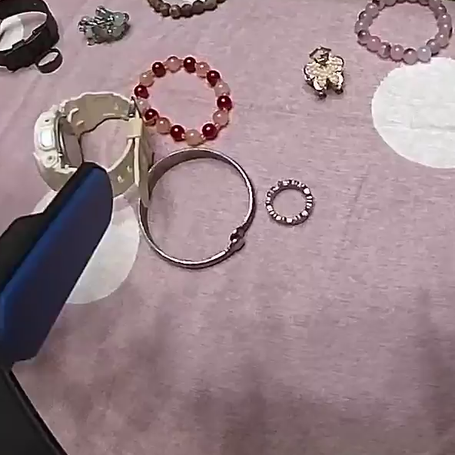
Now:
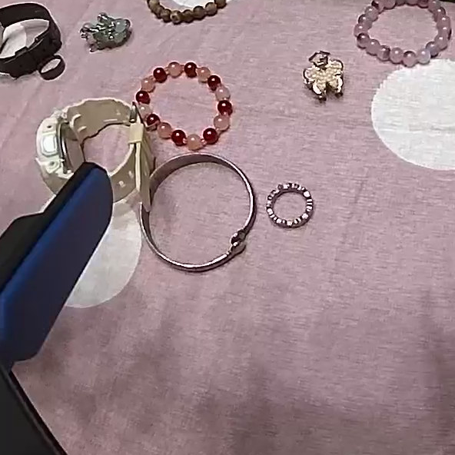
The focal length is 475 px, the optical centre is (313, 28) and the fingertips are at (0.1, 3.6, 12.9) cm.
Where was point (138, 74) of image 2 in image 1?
[137, 69]
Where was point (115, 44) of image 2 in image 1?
[114, 38]
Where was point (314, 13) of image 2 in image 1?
[316, 9]
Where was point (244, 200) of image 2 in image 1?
[243, 196]
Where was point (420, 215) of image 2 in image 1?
[420, 213]
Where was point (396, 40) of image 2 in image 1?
[397, 37]
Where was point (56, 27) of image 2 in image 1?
[54, 20]
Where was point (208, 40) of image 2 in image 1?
[207, 35]
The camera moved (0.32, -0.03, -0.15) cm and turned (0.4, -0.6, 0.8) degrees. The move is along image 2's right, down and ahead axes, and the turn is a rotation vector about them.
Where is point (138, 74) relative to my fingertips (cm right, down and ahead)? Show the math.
In image 1: (137, 69)
Lens distortion: too large to triangulate
Depth by eye ≈ 28.0 cm
Right of the camera ≈ -10.9 cm
Down from the camera ≈ 2.9 cm
From the fingertips = (right, down, depth) − fingertips = (-10.9, 2.9, 28.0) − (0.1, 3.6, 12.9) = (-11.0, -0.7, 15.1) cm
Is that point where the fingertips would close? no
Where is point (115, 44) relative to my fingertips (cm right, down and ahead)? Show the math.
In image 1: (114, 38)
Lens distortion: too large to triangulate
Depth by eye ≈ 30.1 cm
Right of the camera ≈ -13.4 cm
Down from the camera ≈ 1.1 cm
From the fingertips = (right, down, depth) − fingertips = (-13.4, 1.1, 30.1) − (0.1, 3.6, 12.9) = (-13.5, -2.5, 17.2) cm
Is that point where the fingertips would close? no
